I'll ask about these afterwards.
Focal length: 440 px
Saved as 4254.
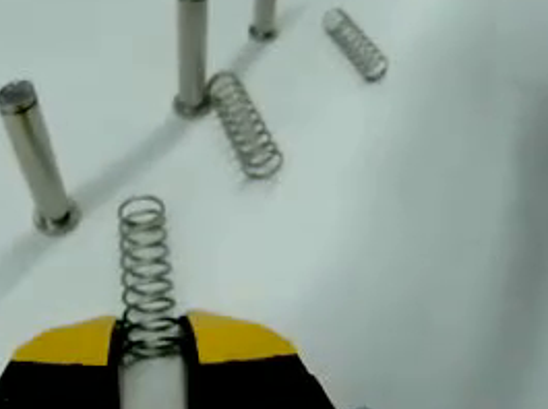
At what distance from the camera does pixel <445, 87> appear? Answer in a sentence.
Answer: It's 227 mm away.
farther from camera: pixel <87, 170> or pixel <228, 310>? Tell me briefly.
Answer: Probably pixel <87, 170>.
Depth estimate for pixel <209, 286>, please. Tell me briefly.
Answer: 140 mm, roughly.
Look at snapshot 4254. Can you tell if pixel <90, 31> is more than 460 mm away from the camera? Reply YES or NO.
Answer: NO
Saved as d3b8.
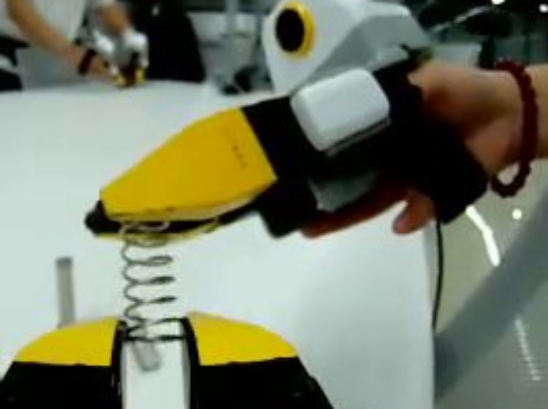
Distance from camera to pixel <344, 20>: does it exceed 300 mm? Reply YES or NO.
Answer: NO
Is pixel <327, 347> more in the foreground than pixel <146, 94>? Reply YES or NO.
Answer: YES
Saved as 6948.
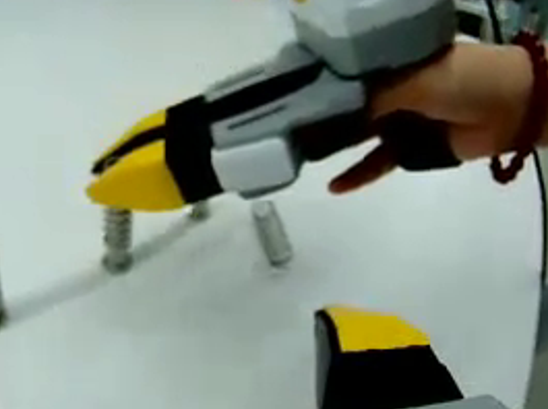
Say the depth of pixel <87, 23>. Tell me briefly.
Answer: 697 mm from the camera.
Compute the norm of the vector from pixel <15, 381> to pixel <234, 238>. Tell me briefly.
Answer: Roughly 161 mm.
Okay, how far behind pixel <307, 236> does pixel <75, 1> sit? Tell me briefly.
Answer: Around 576 mm deeper.
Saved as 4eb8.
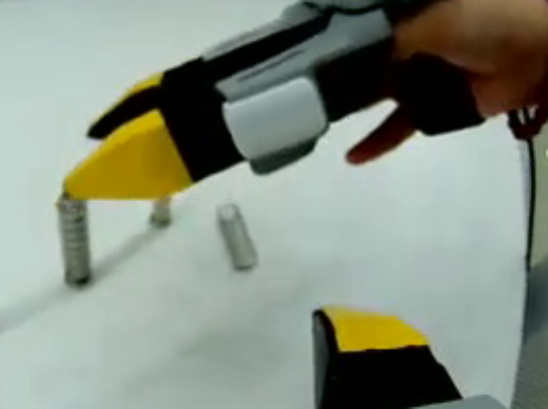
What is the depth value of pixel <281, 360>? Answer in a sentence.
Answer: It's roughly 212 mm from the lens.
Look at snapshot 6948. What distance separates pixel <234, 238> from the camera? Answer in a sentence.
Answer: It's 285 mm away.
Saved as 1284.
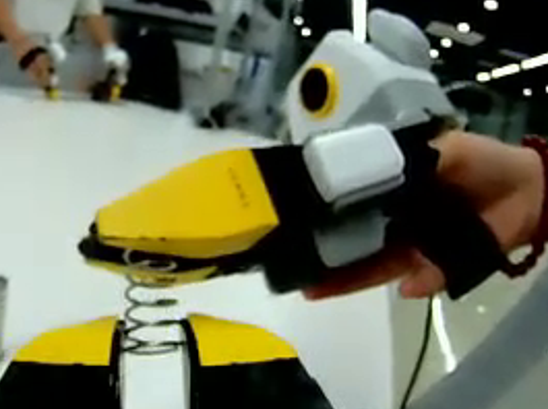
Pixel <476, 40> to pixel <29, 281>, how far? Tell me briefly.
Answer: Approximately 6340 mm.
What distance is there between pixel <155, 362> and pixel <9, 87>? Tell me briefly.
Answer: About 1344 mm, straight-line.
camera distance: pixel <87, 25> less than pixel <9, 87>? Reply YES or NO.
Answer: NO
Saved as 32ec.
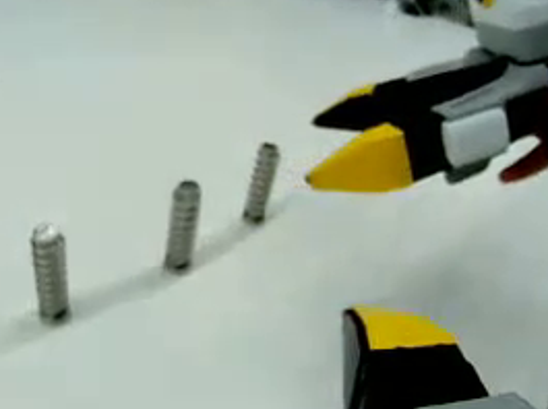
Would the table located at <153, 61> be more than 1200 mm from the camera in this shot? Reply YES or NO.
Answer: NO
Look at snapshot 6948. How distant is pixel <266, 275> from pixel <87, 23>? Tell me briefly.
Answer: 660 mm or so.
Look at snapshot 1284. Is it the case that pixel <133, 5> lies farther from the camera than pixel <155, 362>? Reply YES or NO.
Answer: YES
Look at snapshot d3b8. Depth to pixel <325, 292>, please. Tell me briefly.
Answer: Roughly 379 mm from the viewpoint.
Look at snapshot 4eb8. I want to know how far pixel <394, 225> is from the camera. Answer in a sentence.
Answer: Pixel <394, 225> sits about 323 mm away.
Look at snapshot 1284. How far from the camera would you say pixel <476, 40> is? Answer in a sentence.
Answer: The depth is 5391 mm.
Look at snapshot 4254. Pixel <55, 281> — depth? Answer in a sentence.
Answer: I'd say 129 mm.
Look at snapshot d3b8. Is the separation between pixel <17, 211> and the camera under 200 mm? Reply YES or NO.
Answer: NO
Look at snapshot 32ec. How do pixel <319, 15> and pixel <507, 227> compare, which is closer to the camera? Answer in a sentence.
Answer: The nearer one is pixel <507, 227>.
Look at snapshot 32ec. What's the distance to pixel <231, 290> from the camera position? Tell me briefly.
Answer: 253 mm from the camera.
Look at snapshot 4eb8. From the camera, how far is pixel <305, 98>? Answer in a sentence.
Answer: I'd estimate 143 mm.
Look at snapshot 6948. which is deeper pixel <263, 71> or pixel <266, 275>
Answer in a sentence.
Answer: That's pixel <266, 275>.
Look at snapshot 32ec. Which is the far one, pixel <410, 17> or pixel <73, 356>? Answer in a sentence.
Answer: I think pixel <410, 17>.
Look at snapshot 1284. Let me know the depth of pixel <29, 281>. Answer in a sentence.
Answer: The depth is 308 mm.
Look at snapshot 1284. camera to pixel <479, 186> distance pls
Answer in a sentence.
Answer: That's 200 mm.
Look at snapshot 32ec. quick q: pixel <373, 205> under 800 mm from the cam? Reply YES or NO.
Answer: YES
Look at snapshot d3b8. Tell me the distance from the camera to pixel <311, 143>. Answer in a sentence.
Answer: The camera is 140 mm from pixel <311, 143>.
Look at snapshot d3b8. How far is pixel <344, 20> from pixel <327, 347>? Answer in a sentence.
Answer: I get 221 mm.
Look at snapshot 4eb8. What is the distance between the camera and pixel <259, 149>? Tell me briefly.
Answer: About 150 mm from the camera.
